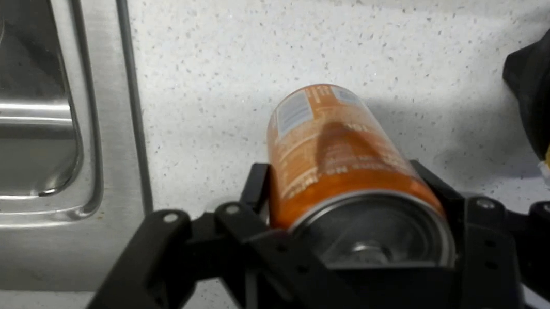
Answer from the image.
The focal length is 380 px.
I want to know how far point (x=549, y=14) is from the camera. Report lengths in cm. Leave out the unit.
23.8
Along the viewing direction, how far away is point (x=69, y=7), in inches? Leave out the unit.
9.1
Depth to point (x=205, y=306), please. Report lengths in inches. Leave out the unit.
14.0
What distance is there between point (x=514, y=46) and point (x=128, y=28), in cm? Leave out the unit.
25.1
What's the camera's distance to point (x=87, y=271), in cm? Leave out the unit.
32.9
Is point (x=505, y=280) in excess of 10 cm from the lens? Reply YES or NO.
NO
